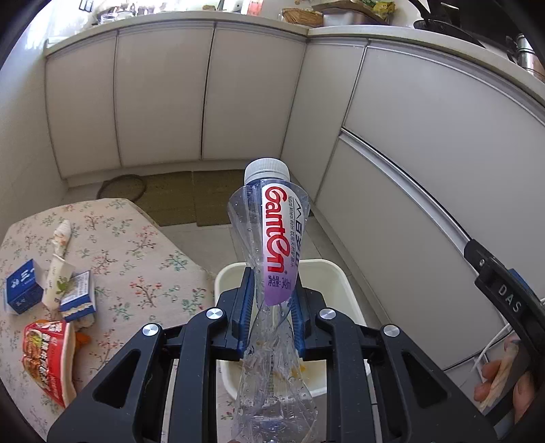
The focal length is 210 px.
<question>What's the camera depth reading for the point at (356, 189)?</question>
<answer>Close to 586 millimetres.</answer>
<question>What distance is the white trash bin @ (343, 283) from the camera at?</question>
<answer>It's about 345 millimetres away.</answer>
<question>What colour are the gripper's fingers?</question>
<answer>The gripper's fingers are black.</answer>
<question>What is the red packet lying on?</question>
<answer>The red packet is lying on the floral-patterned cloth.</answer>
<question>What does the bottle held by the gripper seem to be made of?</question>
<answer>The bottle seems to be made of clear plastic.</answer>
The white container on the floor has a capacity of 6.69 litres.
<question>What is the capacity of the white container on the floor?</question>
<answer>6.69 litres</answer>
